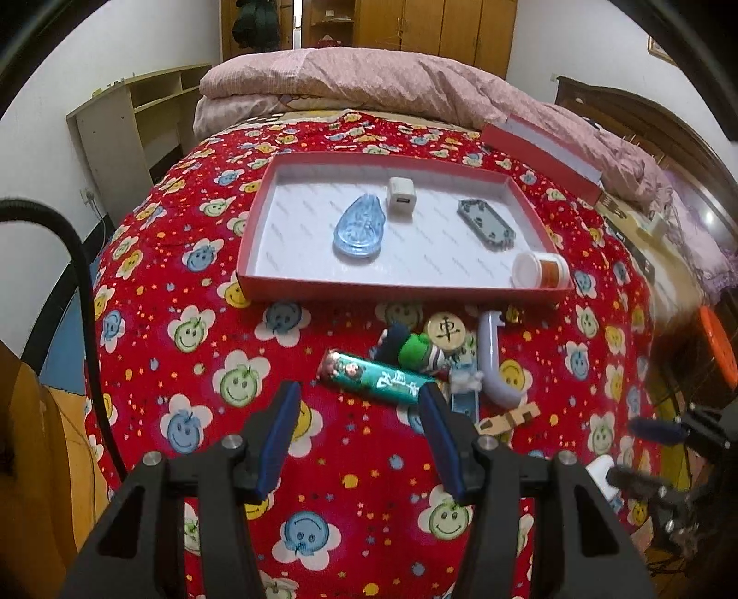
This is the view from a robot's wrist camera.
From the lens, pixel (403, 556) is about 0.120 m away.
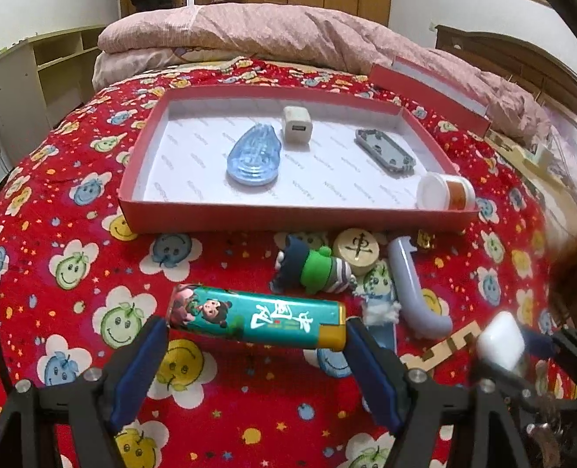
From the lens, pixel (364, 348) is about 0.091 m away.
